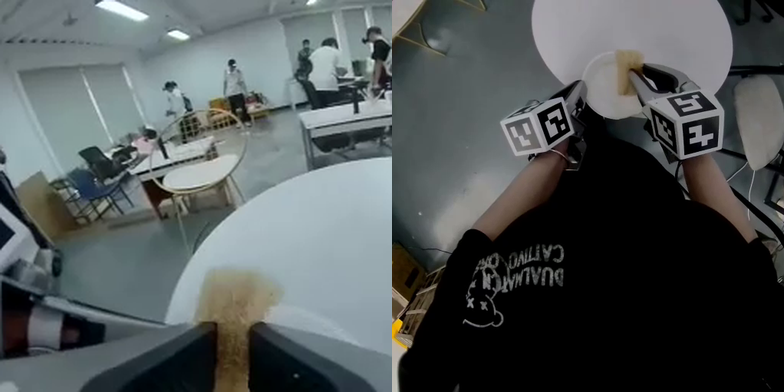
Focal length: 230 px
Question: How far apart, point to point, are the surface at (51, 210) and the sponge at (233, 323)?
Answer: about 3.44 metres

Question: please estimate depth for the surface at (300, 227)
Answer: about 0.26 metres

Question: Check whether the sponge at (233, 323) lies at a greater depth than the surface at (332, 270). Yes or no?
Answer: no

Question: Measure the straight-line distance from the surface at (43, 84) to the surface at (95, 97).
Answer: about 1.20 metres

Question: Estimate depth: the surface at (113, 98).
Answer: about 4.89 metres

